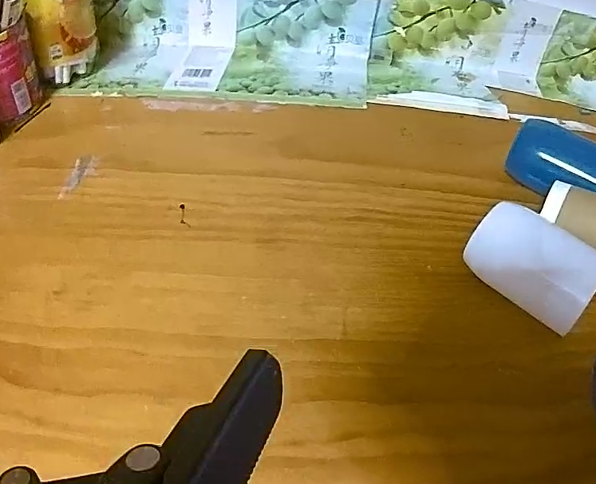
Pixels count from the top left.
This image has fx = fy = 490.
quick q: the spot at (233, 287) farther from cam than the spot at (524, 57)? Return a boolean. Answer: false
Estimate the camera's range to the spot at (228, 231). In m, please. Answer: 0.354 metres
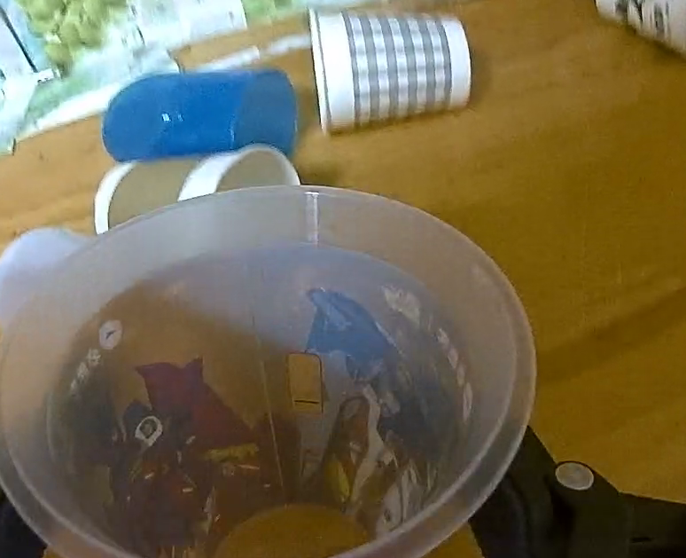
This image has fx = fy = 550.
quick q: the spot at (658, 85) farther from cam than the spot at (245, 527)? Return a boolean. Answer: true
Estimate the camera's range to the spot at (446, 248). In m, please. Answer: 0.099 metres
